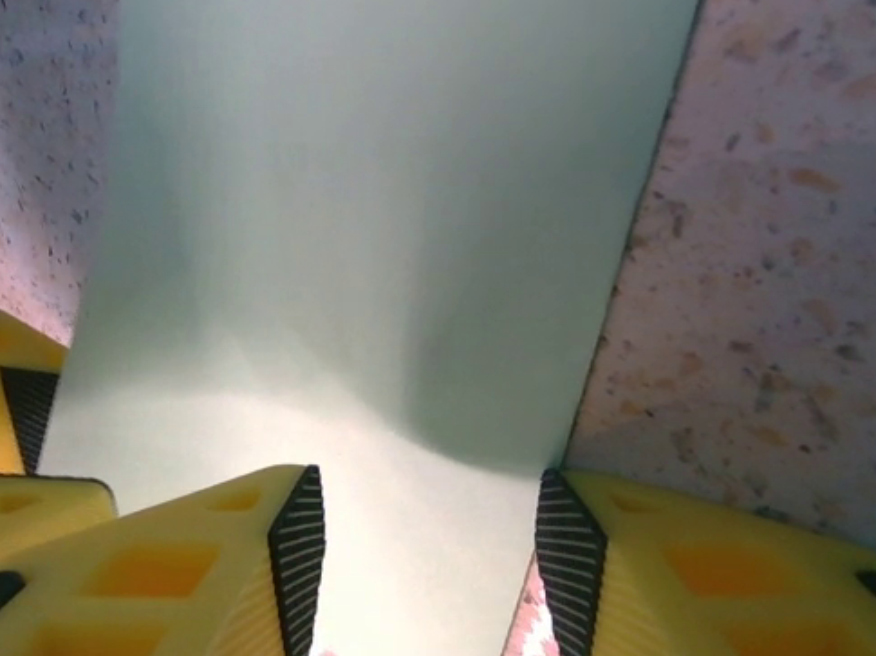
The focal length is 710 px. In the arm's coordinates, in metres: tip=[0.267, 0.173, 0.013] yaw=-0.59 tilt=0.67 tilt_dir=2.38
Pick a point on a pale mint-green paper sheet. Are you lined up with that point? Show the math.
Pale mint-green paper sheet: pixel (409, 11)
Spot straight below the gripper: (474, 464)
Error right in the picture ≈ -0.009 m
Error up in the picture ≈ 0.060 m
Picture right, in the arm's axes = (cos(yaw), sin(yaw)) = (cos(-0.59), sin(-0.59)) = (0.831, -0.556)
Picture up, in the arm's axes = (-sin(yaw), cos(yaw)) = (0.556, 0.831)
Move = error right × picture right + error up × picture up = -0.009 × (0.831, -0.556) + 0.060 × (0.556, 0.831) = (0.026, 0.055) m
Target = tip + move = (0.267, 0.173) + (0.026, 0.055) = (0.293, 0.228) m
Length of the move = √(0.026² + 0.055²) = 0.061 m
Lined up (within 0.02 m)? 0.061 ≥ 0.02, so no
